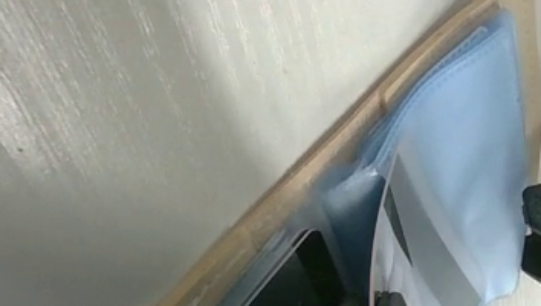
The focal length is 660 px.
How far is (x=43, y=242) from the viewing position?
0.100m

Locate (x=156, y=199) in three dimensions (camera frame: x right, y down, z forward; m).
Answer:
(-0.018, 0.008, 0.112)

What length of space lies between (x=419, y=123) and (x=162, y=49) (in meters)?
0.065

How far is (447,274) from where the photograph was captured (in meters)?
0.174

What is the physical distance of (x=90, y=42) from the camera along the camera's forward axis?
3.86 inches

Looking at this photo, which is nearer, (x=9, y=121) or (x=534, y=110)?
(x=9, y=121)

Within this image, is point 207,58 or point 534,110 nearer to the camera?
point 207,58

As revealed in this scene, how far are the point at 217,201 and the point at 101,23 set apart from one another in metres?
0.037

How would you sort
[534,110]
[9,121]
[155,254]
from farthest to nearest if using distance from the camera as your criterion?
[534,110] > [155,254] > [9,121]

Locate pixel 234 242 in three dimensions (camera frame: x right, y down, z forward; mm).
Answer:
(-6, 17, 124)

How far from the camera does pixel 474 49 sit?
0.505ft

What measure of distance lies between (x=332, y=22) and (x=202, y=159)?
0.038 m

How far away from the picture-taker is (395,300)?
125 mm

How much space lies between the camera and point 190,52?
0.110 metres

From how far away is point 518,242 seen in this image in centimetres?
19.9

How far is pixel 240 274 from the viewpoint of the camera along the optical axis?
123 mm

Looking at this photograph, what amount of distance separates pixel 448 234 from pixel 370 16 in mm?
64

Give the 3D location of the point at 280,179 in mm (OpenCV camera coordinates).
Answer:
(2, 5, 131)

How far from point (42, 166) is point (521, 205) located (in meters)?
0.146

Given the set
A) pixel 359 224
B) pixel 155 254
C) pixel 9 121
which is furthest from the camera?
pixel 359 224

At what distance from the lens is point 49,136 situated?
9.7cm

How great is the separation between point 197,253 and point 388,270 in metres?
0.049
